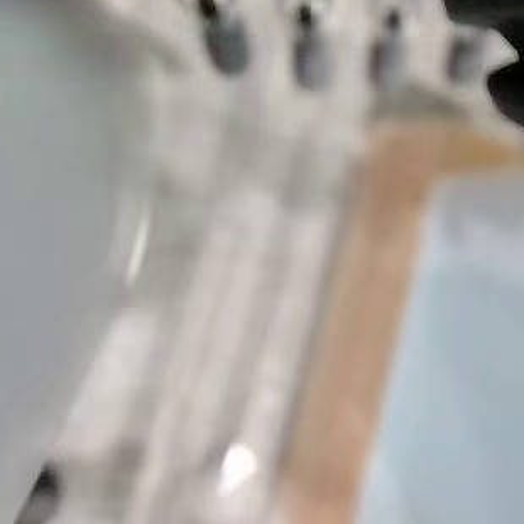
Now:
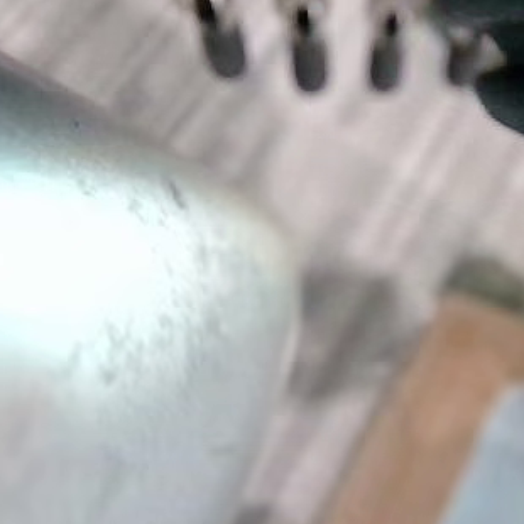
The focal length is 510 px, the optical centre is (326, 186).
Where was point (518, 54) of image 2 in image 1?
on the gripper
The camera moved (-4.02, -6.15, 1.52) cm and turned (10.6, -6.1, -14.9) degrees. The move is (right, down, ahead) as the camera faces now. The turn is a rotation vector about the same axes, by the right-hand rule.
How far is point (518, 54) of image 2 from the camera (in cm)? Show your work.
Same point in image 1: it moves with the camera, so can't triangulate
Depth by eye: about 7.4 cm
